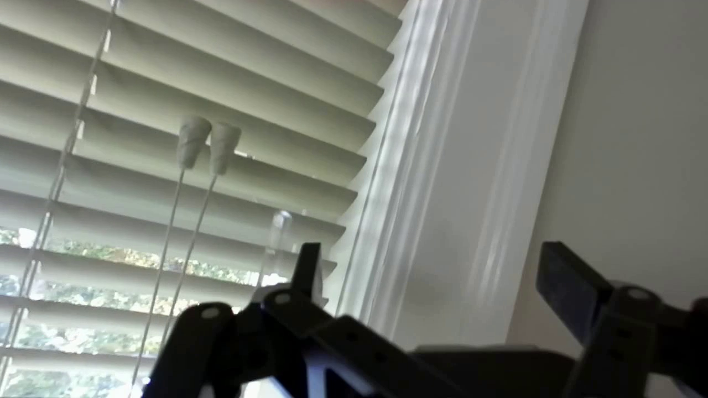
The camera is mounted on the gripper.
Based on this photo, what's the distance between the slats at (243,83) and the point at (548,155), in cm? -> About 18.3 centimeters
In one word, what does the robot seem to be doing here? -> Reaching
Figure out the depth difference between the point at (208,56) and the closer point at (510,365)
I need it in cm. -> About 9.4 centimeters
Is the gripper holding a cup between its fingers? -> No, there is no cup between the gripper's fingers.
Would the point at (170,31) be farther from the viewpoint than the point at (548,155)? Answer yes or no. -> No
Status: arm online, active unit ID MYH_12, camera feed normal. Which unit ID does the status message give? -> The active unit ID is MYH_12.
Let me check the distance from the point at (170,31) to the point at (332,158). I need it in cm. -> About 9.4 centimeters
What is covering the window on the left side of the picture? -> It is a set of horizontal window blinds.
